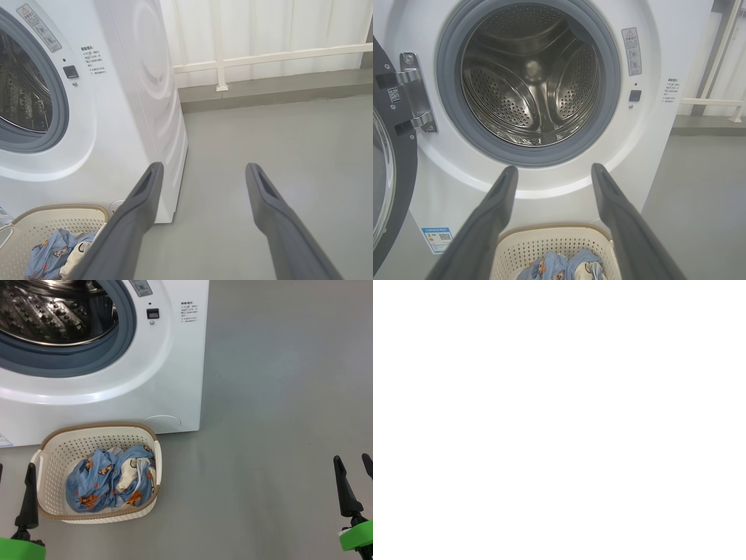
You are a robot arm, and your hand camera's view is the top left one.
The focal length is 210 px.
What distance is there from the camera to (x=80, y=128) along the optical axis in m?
0.485

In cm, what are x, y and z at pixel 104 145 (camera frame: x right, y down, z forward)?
(-18.5, 1.3, 47.8)

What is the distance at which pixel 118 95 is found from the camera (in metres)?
0.412

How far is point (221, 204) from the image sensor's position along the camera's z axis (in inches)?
26.35

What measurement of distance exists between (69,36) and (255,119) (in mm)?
928

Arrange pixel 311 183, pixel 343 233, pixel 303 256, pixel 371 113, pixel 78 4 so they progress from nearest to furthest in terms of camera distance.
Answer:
pixel 303 256 < pixel 78 4 < pixel 343 233 < pixel 311 183 < pixel 371 113

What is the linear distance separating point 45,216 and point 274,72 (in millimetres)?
1439

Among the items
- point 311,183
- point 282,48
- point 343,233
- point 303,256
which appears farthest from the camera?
point 282,48

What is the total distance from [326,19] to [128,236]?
57.15 inches

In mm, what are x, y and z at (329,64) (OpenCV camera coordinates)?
(916, -490, 1290)

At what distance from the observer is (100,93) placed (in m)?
0.413

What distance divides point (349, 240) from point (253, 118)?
728 mm

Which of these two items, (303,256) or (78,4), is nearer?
(303,256)

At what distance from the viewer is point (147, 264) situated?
54.8 centimetres

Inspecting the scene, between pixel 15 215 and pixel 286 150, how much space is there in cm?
100.3

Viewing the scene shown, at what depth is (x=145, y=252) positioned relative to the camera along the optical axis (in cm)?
58.0

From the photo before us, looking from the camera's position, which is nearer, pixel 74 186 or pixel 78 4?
pixel 78 4

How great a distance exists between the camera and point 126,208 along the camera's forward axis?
8.1cm

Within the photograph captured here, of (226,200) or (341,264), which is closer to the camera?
(341,264)

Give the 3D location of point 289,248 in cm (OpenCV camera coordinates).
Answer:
(3.2, 3.4, 6.1)

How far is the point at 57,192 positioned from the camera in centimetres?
58.3

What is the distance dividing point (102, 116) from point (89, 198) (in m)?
0.275

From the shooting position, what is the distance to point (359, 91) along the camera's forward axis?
107.7 centimetres
